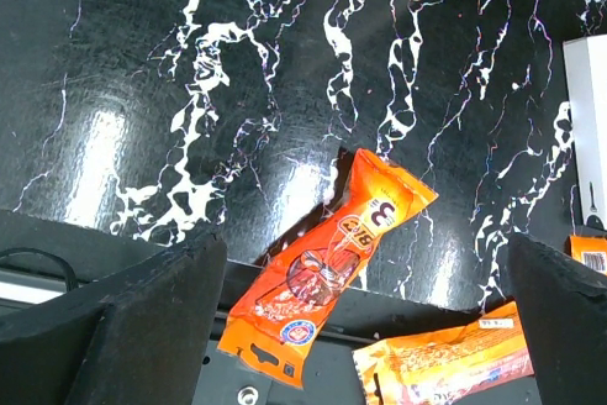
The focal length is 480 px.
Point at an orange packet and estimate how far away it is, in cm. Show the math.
Pixel: (273, 325)
Edge pixels: (252, 367), (395, 166)
Apparent size = √((395 - 252)² + (367 - 166)²) = 247 px
Real size ≈ 17.6 cm
Depth = focal length · real size / apparent size = 480 · 17.6 / 247 = 34.2 cm
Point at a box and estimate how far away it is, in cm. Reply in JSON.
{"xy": [605, 78], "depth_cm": 39.8}
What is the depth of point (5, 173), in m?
0.290
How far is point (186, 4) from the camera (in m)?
0.318
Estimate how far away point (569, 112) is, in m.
0.430
